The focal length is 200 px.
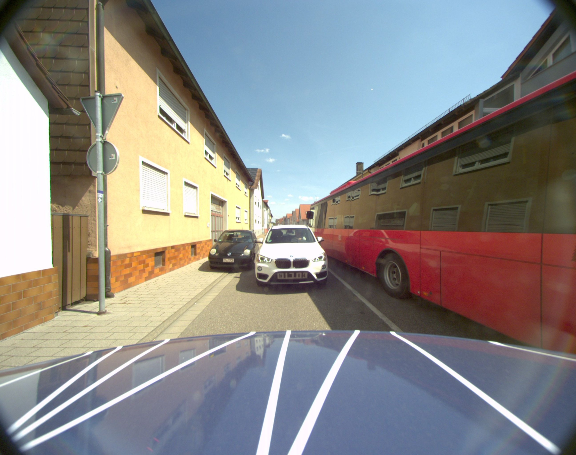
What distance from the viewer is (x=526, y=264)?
2.00 m

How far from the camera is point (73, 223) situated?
3981 millimetres

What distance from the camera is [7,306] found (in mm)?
2719

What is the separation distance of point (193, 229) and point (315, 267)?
6.12 m

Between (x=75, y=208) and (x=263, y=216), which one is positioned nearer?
(x=75, y=208)

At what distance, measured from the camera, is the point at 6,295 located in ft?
8.93

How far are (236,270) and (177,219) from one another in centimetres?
295

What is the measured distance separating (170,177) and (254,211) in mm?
21279

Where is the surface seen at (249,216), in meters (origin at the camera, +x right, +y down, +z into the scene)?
(-4.67, -1.62, 24.02)

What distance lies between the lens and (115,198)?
460cm

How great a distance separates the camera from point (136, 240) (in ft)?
17.3

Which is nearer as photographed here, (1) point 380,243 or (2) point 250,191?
(1) point 380,243

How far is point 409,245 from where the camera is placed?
366 centimetres

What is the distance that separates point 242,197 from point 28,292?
17.1 meters

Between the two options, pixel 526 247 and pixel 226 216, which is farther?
pixel 226 216

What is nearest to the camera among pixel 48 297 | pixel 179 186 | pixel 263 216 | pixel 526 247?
pixel 526 247

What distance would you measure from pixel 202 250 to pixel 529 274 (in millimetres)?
9872

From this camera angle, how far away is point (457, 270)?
2.72 meters

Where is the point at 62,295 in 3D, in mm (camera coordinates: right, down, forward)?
(-4031, 1173, 3592)

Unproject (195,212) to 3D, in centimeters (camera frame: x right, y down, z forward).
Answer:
(-415, -76, 900)

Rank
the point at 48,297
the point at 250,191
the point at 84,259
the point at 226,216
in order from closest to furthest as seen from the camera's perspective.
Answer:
the point at 48,297 < the point at 84,259 < the point at 226,216 < the point at 250,191

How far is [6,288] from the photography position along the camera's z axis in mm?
2732

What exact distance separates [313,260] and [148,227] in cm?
475
